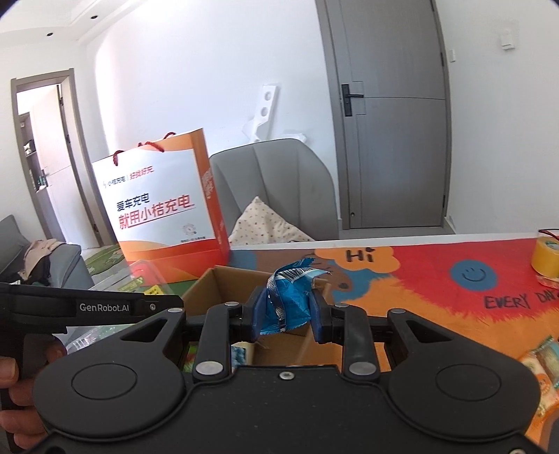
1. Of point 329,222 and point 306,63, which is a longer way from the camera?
Point 306,63, it's more distant.
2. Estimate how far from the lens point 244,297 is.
It's roughly 1.0 feet from the lens.
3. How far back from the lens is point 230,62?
Estimated at 5.3 feet.
